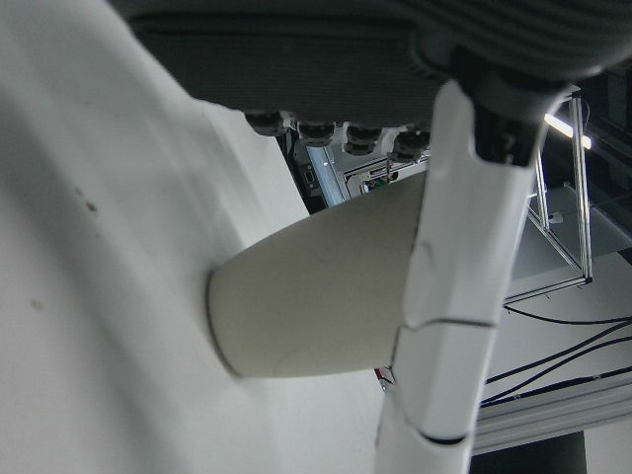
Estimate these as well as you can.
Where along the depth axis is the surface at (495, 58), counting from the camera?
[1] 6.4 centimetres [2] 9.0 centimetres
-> 1
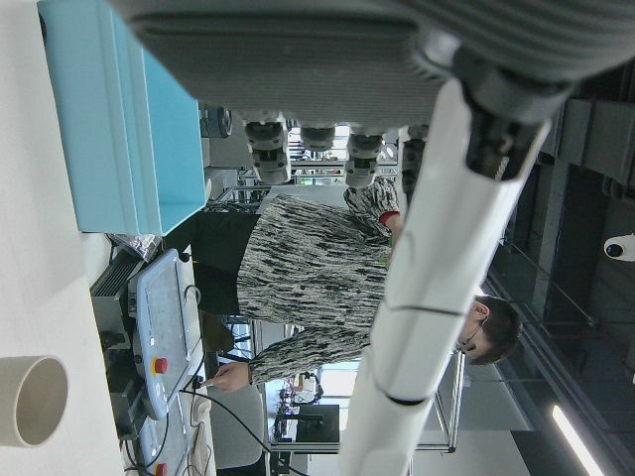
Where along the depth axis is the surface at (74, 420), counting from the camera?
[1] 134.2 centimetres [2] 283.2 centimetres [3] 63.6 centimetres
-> 3
